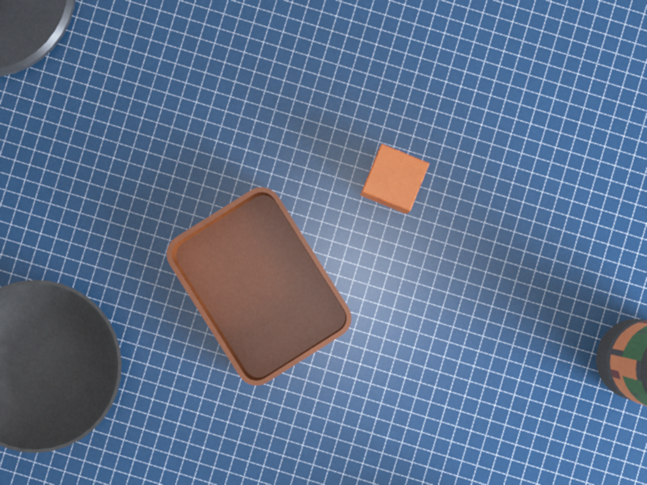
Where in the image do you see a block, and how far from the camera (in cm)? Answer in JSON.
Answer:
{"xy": [395, 179], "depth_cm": 107.0}

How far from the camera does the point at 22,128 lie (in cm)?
111.5

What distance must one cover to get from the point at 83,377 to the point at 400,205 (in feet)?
1.09

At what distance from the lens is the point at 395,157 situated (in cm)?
107.1

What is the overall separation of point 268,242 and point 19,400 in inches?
10.76

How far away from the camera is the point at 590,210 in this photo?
1.12 meters

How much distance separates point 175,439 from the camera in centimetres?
110.6

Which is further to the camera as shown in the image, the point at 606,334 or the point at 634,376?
the point at 606,334

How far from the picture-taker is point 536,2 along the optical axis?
1124 millimetres

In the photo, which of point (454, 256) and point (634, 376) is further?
point (454, 256)

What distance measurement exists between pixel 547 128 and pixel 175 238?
1.192 feet

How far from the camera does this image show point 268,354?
1107 millimetres

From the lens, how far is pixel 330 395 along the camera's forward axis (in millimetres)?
1109

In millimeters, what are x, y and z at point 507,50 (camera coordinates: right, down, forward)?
(174, -181, 1122)

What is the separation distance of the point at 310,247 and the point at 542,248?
0.22 meters

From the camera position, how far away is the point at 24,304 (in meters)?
1.10

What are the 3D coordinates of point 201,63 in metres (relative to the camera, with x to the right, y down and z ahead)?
(-0.115, -0.169, 1.119)
